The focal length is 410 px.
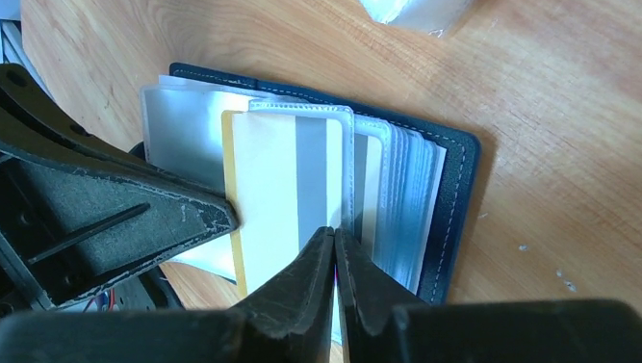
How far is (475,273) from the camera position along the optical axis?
5.16 inches

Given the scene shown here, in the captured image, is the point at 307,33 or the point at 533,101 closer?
the point at 533,101

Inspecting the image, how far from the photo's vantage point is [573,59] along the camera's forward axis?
10.1 centimetres

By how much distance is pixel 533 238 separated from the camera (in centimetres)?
11.6

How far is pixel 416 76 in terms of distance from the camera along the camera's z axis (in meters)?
0.13

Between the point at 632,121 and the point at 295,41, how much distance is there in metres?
0.12

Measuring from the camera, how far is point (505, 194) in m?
0.12

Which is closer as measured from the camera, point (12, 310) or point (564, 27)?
point (564, 27)

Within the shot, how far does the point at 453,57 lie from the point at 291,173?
71 millimetres

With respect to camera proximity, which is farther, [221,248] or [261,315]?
[221,248]

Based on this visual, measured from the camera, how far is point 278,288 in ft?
0.29

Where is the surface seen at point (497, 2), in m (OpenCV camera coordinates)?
(0.048, -0.049, 0.111)

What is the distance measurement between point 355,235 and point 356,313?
73 mm

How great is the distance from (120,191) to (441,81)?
0.13 meters

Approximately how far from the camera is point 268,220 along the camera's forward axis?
17.0 centimetres

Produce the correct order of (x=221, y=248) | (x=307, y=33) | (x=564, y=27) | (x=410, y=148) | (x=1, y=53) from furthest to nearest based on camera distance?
1. (x=1, y=53)
2. (x=221, y=248)
3. (x=307, y=33)
4. (x=410, y=148)
5. (x=564, y=27)

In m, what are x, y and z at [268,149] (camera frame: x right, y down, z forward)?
(-0.020, -0.012, 0.160)

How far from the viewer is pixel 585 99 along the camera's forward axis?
10.1 cm

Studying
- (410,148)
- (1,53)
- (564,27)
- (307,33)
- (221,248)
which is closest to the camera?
(564,27)

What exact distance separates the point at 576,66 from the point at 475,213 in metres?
0.05

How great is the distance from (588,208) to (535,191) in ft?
0.04

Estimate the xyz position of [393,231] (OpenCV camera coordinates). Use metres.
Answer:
(0.025, 0.017, 0.141)

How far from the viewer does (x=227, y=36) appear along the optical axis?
200mm
